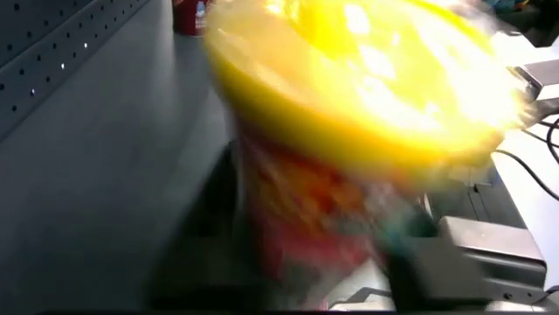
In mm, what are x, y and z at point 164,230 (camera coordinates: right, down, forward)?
(-95, 56, 237)

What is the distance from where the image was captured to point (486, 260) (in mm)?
396

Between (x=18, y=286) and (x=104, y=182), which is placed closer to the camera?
(x=18, y=286)

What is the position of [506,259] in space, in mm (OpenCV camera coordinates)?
(315, 133, 396)

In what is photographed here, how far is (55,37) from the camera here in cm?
30.7

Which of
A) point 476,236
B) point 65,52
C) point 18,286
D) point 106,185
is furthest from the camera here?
point 476,236

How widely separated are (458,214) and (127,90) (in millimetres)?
503

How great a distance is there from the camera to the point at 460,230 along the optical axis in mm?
420

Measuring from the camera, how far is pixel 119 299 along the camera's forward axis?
19.9cm

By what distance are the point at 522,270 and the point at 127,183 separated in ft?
1.667

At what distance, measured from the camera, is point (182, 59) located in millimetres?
398

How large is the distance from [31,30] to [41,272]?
232mm

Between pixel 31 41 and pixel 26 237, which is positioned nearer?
pixel 26 237

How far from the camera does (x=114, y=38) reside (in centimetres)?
40.3

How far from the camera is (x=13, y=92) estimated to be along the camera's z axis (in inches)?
10.56

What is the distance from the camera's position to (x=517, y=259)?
1.297 ft

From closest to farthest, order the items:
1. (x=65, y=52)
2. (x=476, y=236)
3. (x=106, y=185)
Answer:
(x=106, y=185) → (x=65, y=52) → (x=476, y=236)

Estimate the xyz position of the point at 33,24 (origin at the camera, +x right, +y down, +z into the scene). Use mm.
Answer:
(-241, -136, 278)

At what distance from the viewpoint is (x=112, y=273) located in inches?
8.23

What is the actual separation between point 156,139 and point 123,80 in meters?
0.112

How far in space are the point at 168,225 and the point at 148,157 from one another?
0.257 feet

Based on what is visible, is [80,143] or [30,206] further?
[80,143]

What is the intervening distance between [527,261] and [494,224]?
2.30 inches
